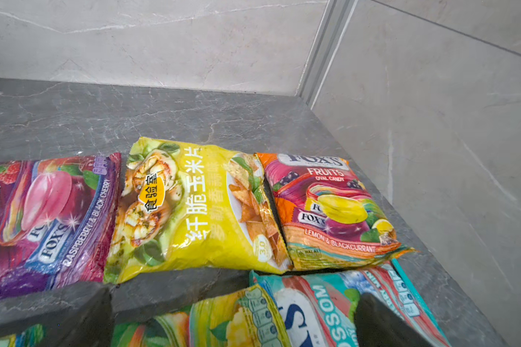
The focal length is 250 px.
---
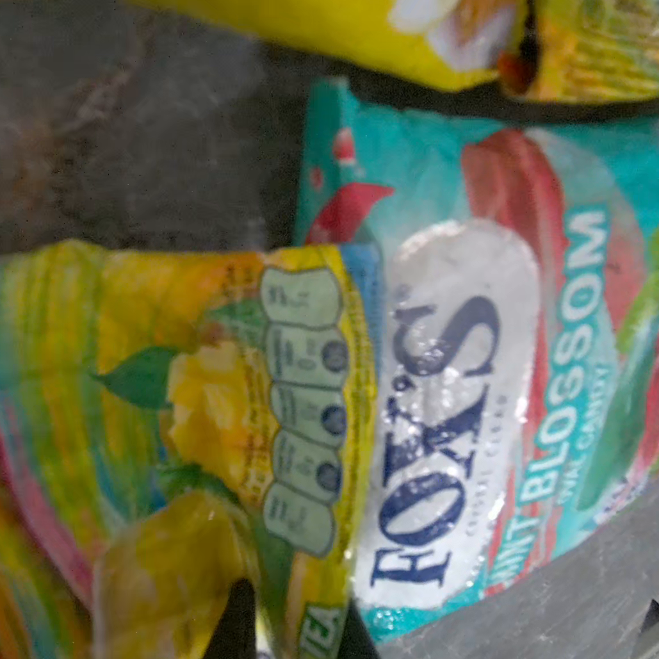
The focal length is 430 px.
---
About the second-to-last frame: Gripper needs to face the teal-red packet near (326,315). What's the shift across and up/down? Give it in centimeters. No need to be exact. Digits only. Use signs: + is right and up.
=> 7, -8
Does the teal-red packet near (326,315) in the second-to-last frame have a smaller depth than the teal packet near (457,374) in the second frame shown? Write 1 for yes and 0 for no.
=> 0
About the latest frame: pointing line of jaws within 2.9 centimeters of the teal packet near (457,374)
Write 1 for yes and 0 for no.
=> 0
